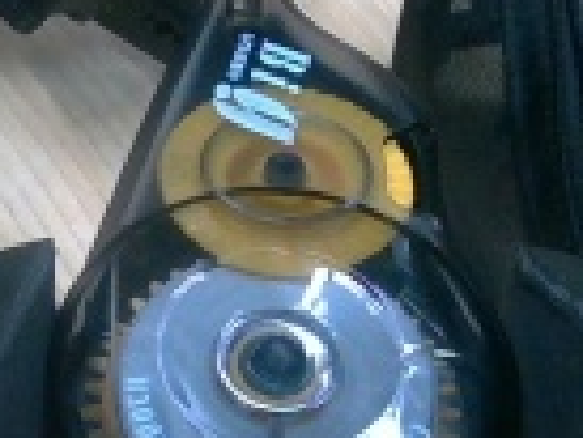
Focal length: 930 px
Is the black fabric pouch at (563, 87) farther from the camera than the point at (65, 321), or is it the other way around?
The black fabric pouch at (563, 87).

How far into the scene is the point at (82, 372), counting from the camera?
3.5 in.

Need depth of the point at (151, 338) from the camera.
3.5 in.

